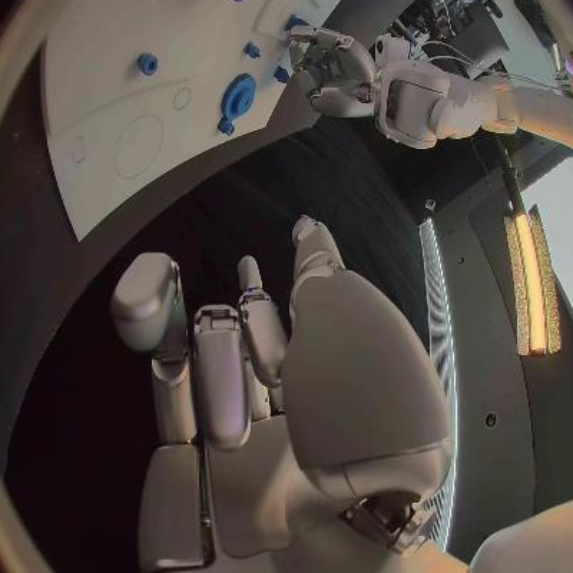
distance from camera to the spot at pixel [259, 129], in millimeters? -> 396 mm
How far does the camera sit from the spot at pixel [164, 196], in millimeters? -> 268 mm
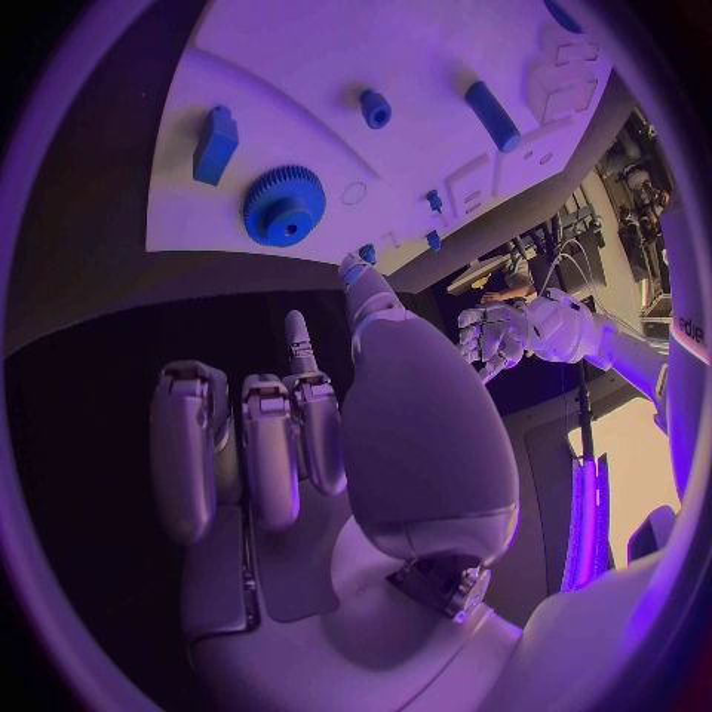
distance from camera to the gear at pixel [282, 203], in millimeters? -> 109 mm
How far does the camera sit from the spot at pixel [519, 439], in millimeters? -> 1814 mm
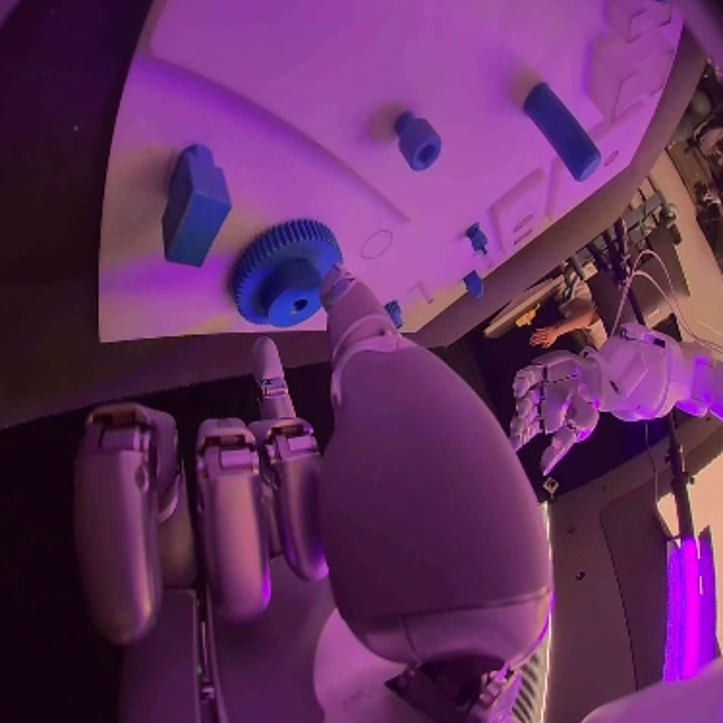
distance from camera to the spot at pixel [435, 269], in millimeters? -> 242 mm
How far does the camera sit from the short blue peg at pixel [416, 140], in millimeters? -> 74 mm
